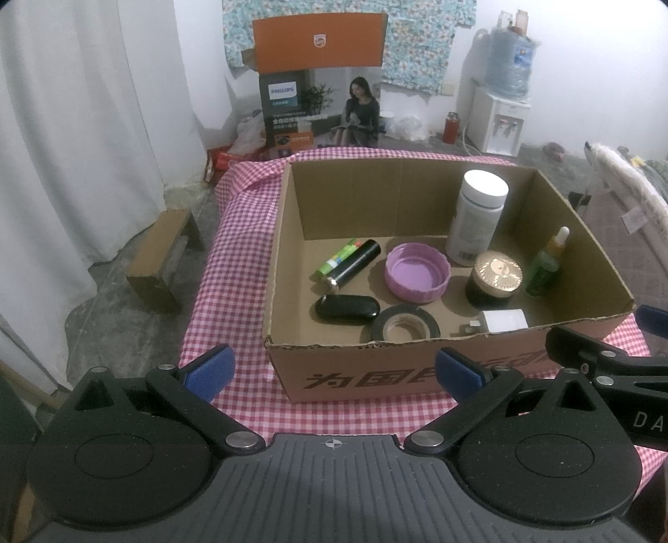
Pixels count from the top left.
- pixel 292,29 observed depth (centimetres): 67.0
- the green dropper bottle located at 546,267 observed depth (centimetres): 28.8
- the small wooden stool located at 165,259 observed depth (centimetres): 76.6
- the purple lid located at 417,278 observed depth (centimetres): 33.7
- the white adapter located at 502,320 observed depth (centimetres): 27.1
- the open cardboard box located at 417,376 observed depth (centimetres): 21.5
